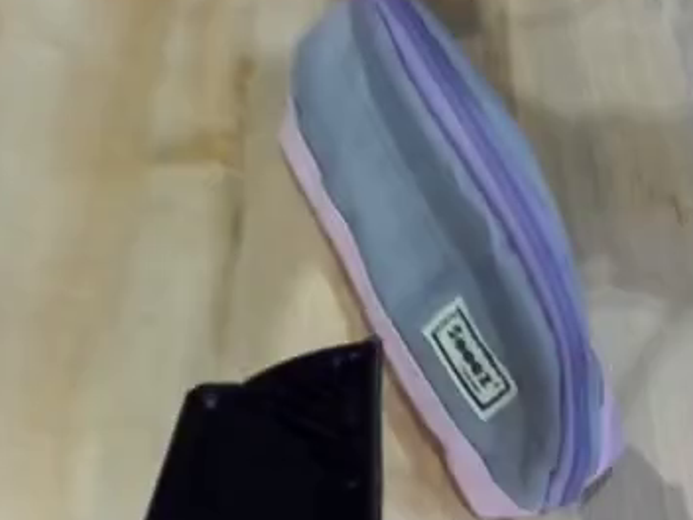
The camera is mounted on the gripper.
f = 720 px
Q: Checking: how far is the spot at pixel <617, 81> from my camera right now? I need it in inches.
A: About 15.0 inches.
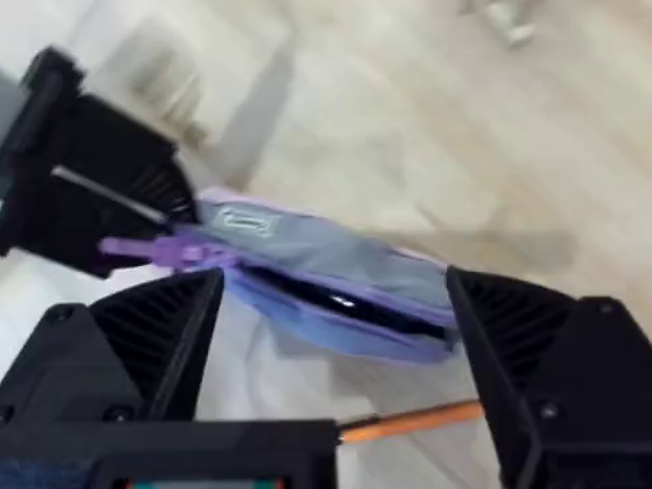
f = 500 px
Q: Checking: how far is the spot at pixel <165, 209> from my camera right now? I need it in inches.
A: About 11.7 inches.
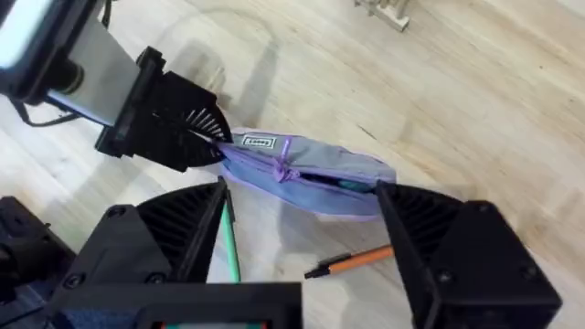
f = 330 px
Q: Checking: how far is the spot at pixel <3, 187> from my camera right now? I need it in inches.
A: About 19.5 inches.
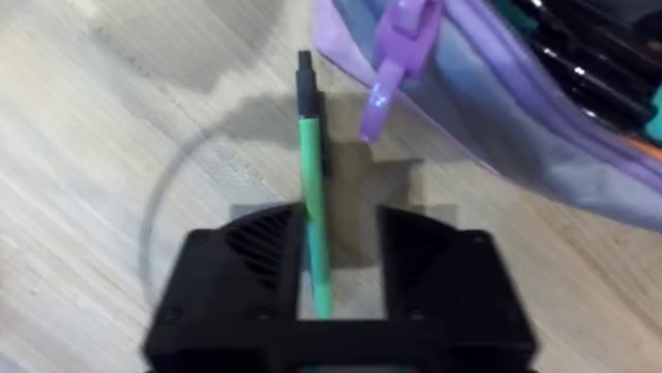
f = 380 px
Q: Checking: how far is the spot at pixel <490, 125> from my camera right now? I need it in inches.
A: About 5.0 inches.
